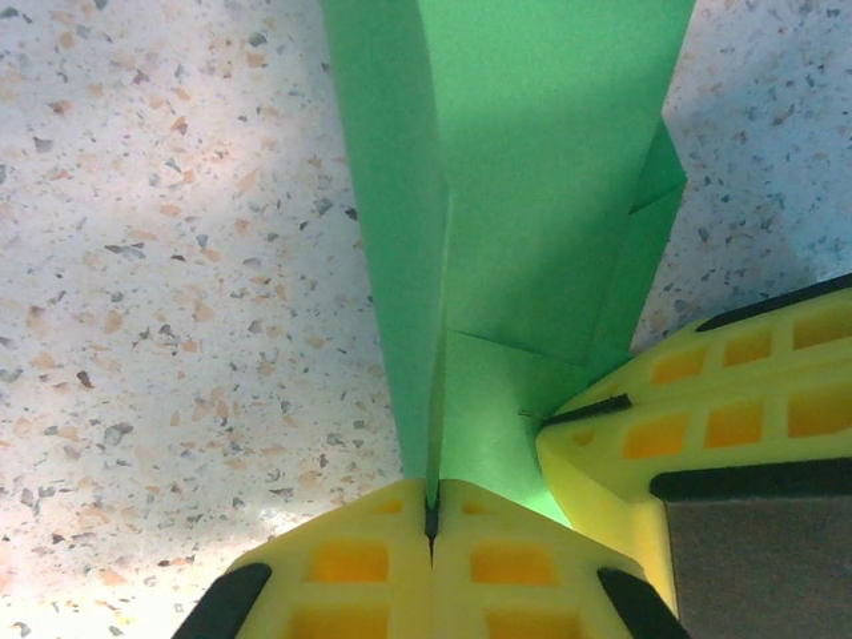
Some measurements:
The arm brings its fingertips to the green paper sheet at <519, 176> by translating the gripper 2 cm to the right, 5 cm up and 4 cm forward.
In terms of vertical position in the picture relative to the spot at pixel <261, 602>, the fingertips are further up.
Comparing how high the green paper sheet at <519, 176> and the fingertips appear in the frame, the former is higher.
